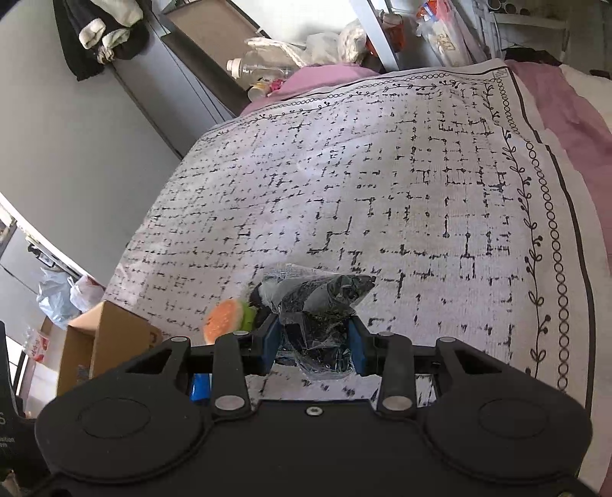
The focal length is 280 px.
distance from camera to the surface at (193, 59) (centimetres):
67
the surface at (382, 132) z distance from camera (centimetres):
37
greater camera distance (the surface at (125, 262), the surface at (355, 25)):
surface at (355, 25)
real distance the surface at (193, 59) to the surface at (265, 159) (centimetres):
54
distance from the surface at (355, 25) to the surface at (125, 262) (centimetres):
82
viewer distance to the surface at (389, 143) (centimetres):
35
